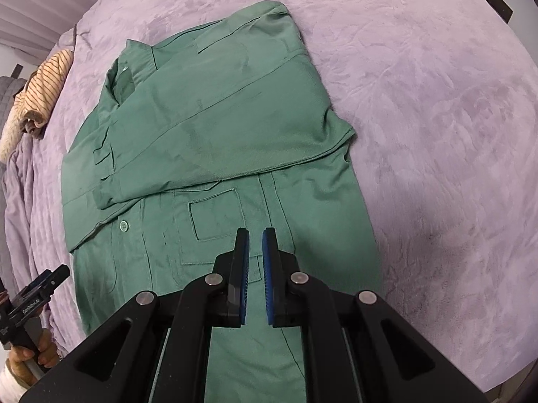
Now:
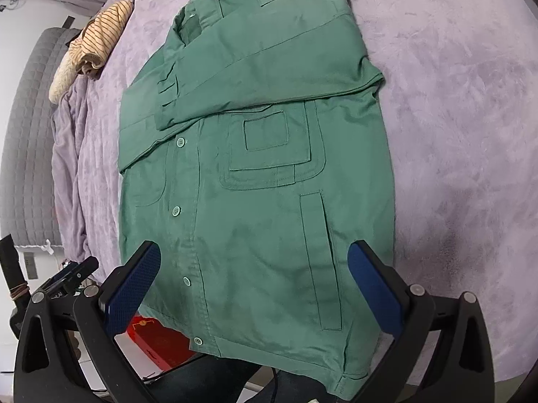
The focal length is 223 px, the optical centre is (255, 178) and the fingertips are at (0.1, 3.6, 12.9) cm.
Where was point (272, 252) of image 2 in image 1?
[249, 353]
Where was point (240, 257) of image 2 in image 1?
[216, 357]
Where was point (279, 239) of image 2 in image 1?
[254, 341]
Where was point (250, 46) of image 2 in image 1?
[187, 106]
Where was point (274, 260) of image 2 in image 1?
[254, 360]
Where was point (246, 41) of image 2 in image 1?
[183, 99]
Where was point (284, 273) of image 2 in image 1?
[269, 370]
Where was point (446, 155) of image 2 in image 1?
[438, 216]
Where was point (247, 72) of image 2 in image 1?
[186, 141]
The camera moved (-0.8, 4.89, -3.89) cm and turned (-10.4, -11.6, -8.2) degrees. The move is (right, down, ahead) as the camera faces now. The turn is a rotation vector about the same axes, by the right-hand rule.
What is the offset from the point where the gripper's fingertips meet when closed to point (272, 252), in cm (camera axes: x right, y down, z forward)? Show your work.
In image 1: (249, 353)
Lens distortion: too large to triangulate
Estimated depth ≈ 21.5 cm
Right of the camera ≈ 1.7 cm
Down from the camera ≈ 7.4 cm
Offset = (right, down, depth) - fingertips = (1.7, 7.4, 21.5) - (0.1, 3.6, 12.9) = (1.6, 3.8, 8.6) cm
Is that point where the fingertips would close? no
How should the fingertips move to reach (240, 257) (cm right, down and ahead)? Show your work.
In image 1: (216, 357)
Lens distortion: too large to triangulate
Estimated depth ≈ 23.4 cm
Right of the camera ≈ -1.6 cm
Down from the camera ≈ 8.7 cm
Offset = (right, down, depth) - fingertips = (-1.6, 8.7, 23.4) - (0.1, 3.6, 12.9) = (-1.7, 5.1, 10.5) cm
Is that point where the fingertips would close? no
